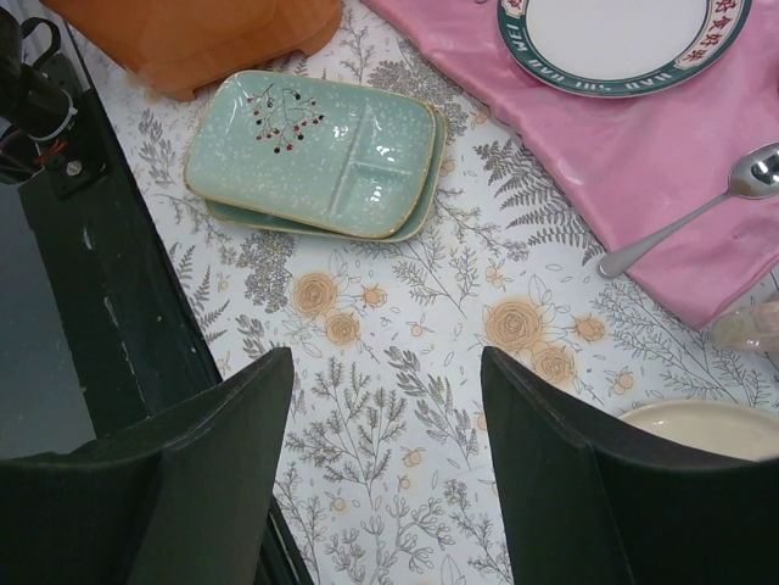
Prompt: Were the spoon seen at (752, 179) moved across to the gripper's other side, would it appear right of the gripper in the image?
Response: no

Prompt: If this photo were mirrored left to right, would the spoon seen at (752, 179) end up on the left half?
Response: yes

